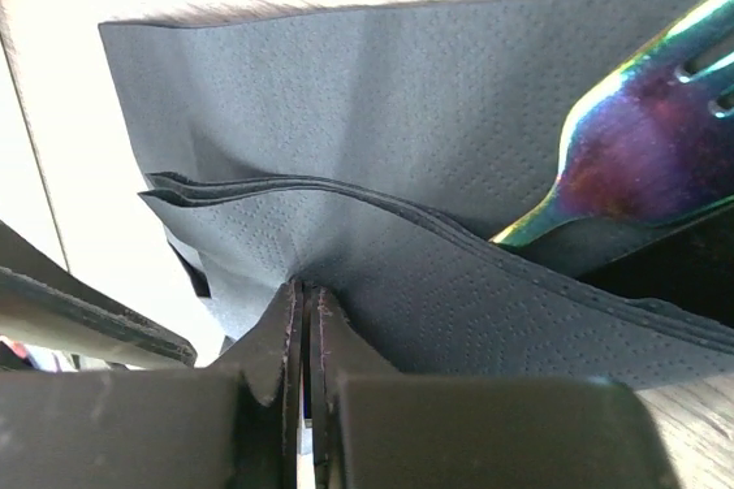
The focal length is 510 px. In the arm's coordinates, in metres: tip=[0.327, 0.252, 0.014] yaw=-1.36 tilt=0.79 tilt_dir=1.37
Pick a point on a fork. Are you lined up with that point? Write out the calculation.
Fork: at (646, 158)
Going straight down, the gripper lands at: (315, 293)
Error right in the image ≈ 0.069 m
Error up in the image ≈ 0.067 m
Image right, in the arm's axes = (cos(yaw), sin(yaw)) = (cos(-1.36), sin(-1.36)) = (0.209, -0.978)
Image up, in the arm's axes = (-sin(yaw), cos(yaw)) = (0.978, 0.209)
Move = error right × image right + error up × image up = 0.069 × (0.209, -0.978) + 0.067 × (0.978, 0.209) = (0.080, -0.053) m
Target = tip + move = (0.327, 0.252) + (0.080, -0.053) = (0.407, 0.199) m
Distance to move = √(0.080² + (-0.053)²) = 0.096 m
Lined up (within 0.02 m)? 0.096 ≥ 0.02, so no
